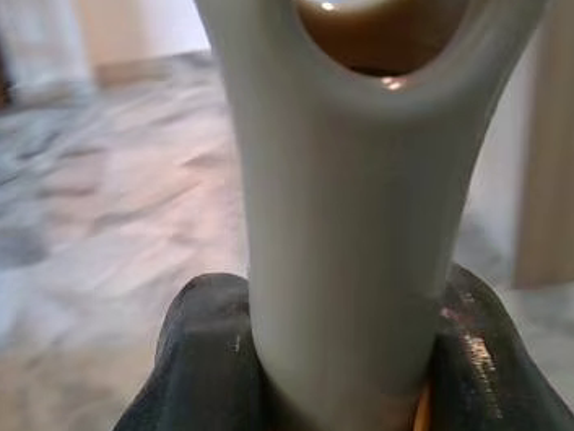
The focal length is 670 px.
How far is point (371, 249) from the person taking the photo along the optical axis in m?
0.060

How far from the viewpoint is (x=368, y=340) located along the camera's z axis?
66 mm

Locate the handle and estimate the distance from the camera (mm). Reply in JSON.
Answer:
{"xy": [345, 280], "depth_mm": 62}

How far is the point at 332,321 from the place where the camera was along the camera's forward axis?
0.210ft

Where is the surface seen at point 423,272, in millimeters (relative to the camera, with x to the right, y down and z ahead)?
(13, 6, 65)

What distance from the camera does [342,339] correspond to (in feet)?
0.215

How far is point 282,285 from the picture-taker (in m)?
0.064

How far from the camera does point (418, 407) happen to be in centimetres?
7.3

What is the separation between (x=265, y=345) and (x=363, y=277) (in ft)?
0.047

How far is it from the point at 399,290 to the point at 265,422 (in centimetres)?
2.0

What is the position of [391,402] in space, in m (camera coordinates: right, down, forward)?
(0.011, 0.020, 0.071)

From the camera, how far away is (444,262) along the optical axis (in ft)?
0.228

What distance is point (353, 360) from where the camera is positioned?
2.64 inches
